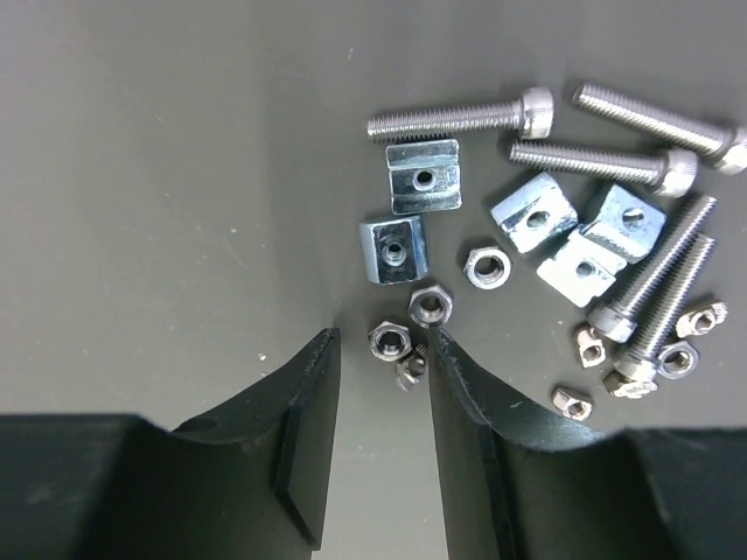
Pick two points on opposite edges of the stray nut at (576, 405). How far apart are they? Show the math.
Actual size ≈ 1.4 cm
Edges: (552, 397), (591, 410)
Apparent size = sqrt((591 - 552)^2 + (410 - 397)^2) = 41 px
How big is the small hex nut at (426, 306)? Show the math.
Actual size ≈ 1.3 cm
Edges: (410, 306), (452, 306)
Apparent size = 452 - 410 = 42 px
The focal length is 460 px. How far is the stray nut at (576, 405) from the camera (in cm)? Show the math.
Depth = focal length * actual size / apparent size = 460 * 1.4 / 41 = 15.7 cm
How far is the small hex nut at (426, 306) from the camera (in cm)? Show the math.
Depth = focal length * actual size / apparent size = 460 * 1.3 / 42 = 14.2 cm
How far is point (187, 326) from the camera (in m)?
0.15
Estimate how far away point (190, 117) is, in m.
0.13
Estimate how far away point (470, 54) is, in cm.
11.9
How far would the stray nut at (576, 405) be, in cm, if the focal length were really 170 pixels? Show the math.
Depth = focal length * actual size / apparent size = 170 * 1.4 / 41 = 5.8 cm
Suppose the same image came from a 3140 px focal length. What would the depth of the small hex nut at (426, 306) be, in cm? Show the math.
Depth = focal length * actual size / apparent size = 3140 * 1.3 / 42 = 97.2 cm
